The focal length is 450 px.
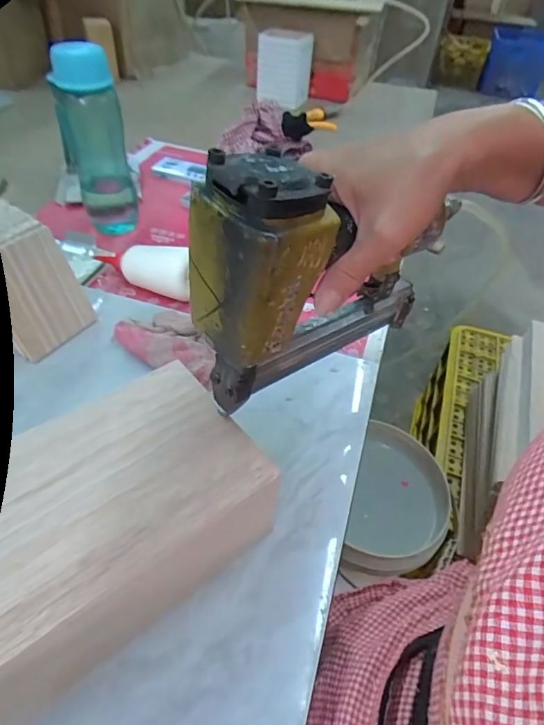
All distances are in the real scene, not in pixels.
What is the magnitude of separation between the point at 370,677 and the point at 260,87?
131.1cm

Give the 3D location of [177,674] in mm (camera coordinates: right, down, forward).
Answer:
(-60, 199, 289)

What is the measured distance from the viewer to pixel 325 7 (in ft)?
3.775

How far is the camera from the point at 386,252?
25.9 centimetres

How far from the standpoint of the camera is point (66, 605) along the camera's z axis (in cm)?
23.1

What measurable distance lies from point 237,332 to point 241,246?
0.050 m

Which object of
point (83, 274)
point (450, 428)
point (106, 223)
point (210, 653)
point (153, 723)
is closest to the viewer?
point (153, 723)

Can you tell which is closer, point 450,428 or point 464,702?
point 464,702

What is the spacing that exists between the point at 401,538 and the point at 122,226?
0.658 meters

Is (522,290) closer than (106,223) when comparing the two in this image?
No

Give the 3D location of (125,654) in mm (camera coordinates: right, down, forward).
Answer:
(-95, 190, 293)

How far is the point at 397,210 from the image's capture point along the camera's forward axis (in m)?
0.249

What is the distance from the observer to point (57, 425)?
1.007ft

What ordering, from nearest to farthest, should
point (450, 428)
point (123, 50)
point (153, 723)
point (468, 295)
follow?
point (153, 723)
point (450, 428)
point (123, 50)
point (468, 295)

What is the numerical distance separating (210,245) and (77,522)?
0.175 meters

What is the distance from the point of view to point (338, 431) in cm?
43.4

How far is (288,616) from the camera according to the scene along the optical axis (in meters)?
0.316

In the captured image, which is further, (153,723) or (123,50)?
(123,50)

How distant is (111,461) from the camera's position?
0.290 m

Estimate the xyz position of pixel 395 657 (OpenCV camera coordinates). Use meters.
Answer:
(0.085, 0.202, 0.309)

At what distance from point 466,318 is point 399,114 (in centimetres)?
89.6

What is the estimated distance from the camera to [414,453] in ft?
2.762

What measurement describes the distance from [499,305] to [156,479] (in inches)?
75.55
